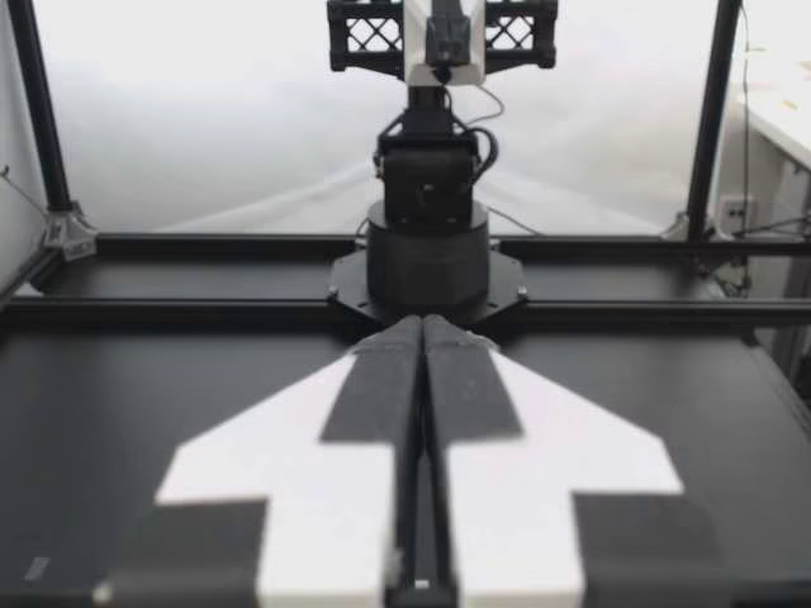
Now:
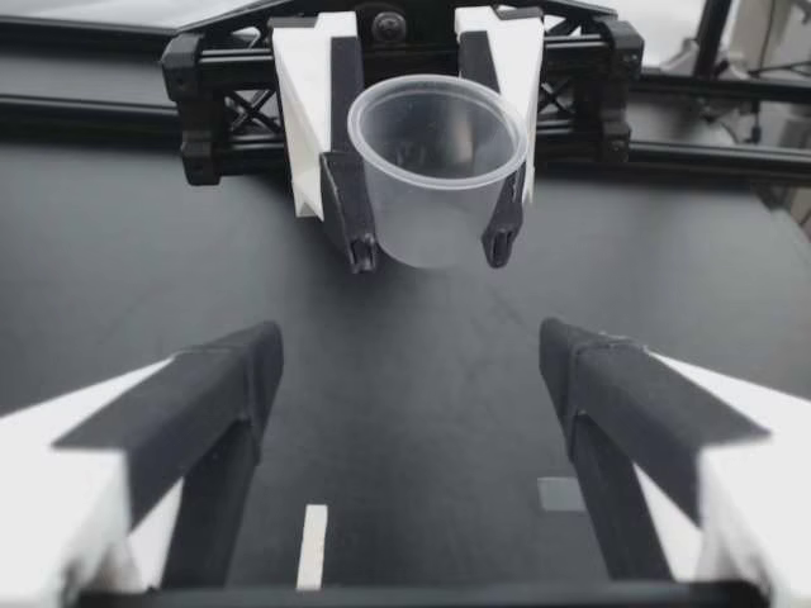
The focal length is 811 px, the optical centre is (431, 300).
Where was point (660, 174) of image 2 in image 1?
[665, 325]
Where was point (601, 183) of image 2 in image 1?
[619, 336]
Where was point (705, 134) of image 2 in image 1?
[701, 289]
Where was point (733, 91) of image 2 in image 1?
[722, 250]
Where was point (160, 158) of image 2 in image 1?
[295, 343]
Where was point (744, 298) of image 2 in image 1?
[727, 418]
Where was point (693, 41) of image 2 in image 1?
[685, 214]
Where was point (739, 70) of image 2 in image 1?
[725, 233]
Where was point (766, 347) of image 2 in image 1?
[741, 454]
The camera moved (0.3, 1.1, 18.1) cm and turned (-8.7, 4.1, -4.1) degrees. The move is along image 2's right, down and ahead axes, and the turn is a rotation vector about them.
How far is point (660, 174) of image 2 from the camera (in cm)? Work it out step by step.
Match in image 1: (665, 325)
Lens distortion: small
Without the rotation = (665, 325) rotated by (8.7, -4.1, 4.1) degrees = (606, 217)
Shift in x = 606 - 660 = -54 px
Pixels from centre = 606 - 431 = 175 px
Depth = (focal length * move right - pixels from centre * move ahead) / shift = (811 * 0.3 - 175 * 18.1) / (-54) = (243.3 - 3167.5) / (-54) = -2924.2 / (-54) = 54.2 cm
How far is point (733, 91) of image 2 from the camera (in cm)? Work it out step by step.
Match in image 1: (722, 250)
Lens distortion: small
Without the rotation = (722, 250) rotated by (8.7, -4.1, 4.1) degrees = (670, 146)
Shift in x = 670 - 733 = -63 px
Pixels from centre = 670 - 431 = 239 px
Depth = (focal length * move right - pixels from centre * move ahead) / shift = (811 * 0.3 - 239 * 18.1) / (-63) = (243.3 - 4325.9) / (-63) = -4082.6 / (-63) = 64.8 cm
